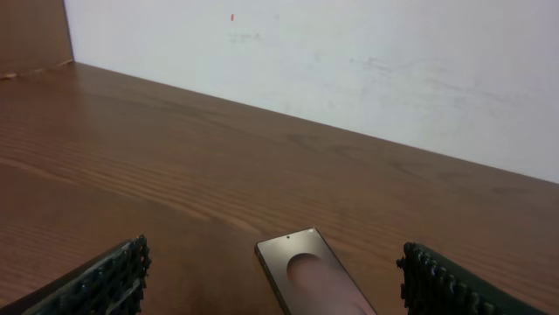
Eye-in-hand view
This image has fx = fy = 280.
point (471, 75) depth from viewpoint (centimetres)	53.9
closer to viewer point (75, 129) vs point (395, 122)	point (75, 129)
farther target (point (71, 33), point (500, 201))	point (71, 33)
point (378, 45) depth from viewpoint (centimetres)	53.1
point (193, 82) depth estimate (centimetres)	61.2
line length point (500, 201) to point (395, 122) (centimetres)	23.4
